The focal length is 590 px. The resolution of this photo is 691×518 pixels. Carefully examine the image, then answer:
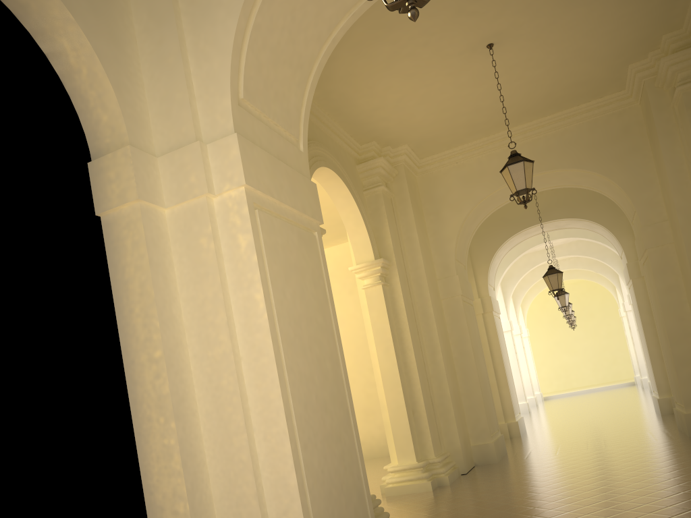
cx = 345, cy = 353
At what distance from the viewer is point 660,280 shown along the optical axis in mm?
11078

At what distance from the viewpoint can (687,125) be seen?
31.2 feet

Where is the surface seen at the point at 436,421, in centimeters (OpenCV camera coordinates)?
(177, 133, 1145)

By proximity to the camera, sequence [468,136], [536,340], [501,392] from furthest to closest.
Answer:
[536,340] → [501,392] → [468,136]

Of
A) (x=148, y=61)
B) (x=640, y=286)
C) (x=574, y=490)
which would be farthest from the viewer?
(x=640, y=286)

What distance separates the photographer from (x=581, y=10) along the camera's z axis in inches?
329

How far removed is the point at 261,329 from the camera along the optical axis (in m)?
4.57

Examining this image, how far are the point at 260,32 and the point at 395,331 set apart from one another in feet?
22.3

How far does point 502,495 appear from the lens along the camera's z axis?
28.8ft

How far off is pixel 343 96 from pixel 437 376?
17.7 feet

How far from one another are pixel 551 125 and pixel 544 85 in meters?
1.50

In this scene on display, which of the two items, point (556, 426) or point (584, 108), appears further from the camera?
point (556, 426)

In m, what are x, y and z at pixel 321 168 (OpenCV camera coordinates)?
(-0.38, -2.97, 9.49)

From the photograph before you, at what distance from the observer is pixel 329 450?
5075mm

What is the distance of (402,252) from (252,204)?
7333 millimetres

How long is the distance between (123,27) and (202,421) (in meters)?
3.26

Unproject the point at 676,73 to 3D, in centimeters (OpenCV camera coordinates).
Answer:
(532, -450, 949)

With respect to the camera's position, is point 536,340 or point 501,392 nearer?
point 501,392

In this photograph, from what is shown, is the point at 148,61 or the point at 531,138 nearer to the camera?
the point at 148,61

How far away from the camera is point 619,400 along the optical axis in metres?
22.1

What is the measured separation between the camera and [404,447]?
10741mm

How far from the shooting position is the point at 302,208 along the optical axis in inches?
218

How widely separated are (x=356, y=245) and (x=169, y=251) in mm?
6551
